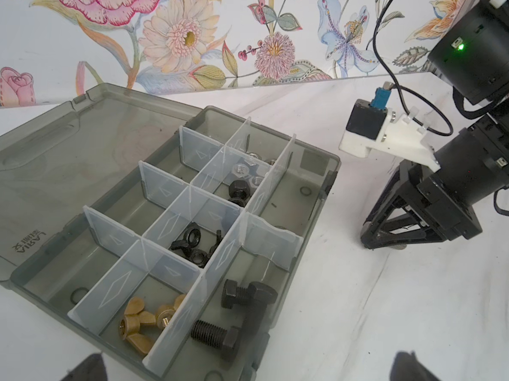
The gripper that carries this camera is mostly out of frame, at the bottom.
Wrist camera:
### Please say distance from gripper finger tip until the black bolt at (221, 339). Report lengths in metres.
approximately 0.156 metres

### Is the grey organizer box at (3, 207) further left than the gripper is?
yes

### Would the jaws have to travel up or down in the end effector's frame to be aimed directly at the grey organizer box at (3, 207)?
down

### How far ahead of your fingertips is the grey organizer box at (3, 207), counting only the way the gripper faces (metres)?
approximately 0.220 metres

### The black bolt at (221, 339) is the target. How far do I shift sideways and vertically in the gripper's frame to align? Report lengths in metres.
left by 0.022 metres / down by 0.112 metres

